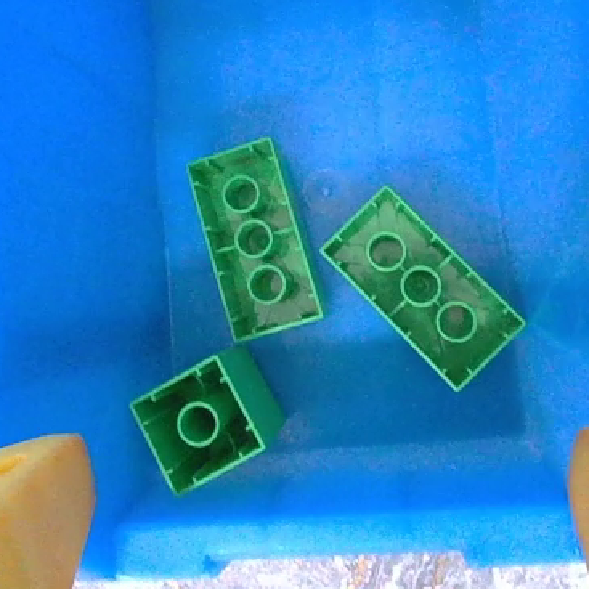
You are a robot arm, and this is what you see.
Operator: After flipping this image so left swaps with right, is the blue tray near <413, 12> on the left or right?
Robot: Left.
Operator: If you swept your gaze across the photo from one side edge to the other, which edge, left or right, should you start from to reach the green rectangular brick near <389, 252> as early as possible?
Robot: Right.
